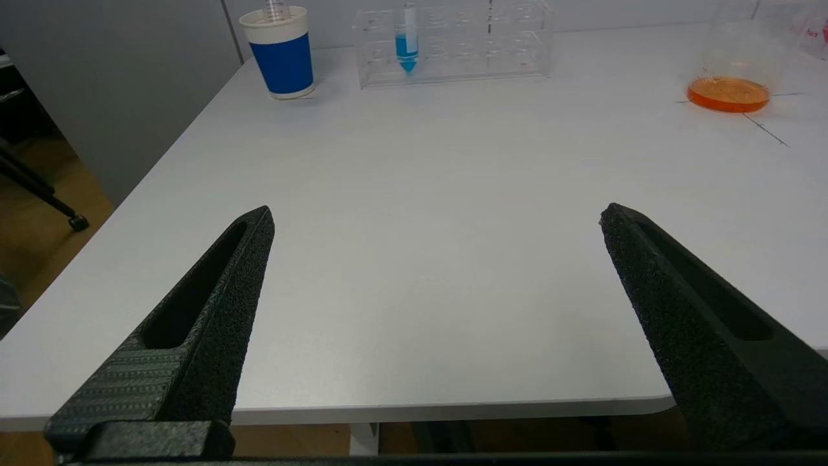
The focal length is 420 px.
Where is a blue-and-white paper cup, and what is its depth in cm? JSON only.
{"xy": [277, 37], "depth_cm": 46.4}
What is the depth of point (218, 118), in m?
0.496
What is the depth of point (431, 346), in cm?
24.2
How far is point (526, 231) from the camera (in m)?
0.308
